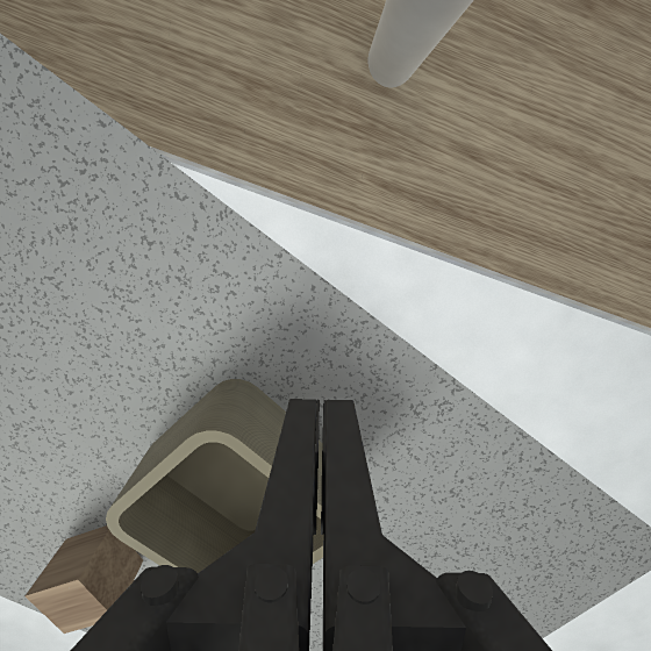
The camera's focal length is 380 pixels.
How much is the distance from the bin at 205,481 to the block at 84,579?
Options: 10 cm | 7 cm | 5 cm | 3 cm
10 cm
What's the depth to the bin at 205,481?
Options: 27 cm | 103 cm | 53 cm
27 cm
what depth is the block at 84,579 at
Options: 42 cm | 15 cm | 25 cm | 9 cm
25 cm
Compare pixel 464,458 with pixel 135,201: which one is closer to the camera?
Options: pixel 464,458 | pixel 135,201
pixel 135,201
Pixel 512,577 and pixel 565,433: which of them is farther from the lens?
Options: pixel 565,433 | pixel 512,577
pixel 512,577
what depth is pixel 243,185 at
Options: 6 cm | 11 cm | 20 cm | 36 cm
20 cm
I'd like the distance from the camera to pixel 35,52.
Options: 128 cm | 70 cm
70 cm
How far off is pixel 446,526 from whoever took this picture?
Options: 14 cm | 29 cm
29 cm
